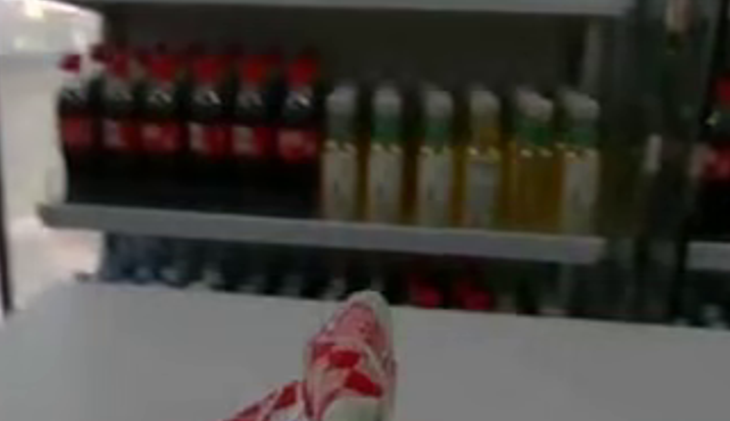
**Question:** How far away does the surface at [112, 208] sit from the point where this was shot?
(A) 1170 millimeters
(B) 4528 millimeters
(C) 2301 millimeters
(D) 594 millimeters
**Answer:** A

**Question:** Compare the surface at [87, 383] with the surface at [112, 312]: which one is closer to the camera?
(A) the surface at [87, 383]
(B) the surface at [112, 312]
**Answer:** A

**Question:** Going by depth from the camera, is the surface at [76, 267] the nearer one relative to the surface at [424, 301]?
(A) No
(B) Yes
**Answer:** A

